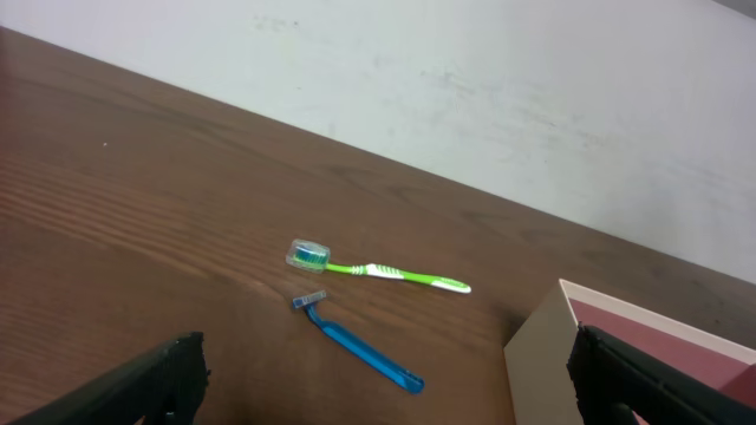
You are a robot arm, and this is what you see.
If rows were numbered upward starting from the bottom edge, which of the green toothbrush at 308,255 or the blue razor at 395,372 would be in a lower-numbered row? The blue razor
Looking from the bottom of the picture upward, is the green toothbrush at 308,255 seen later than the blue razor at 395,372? Yes
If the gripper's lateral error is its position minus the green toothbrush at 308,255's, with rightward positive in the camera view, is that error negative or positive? Positive
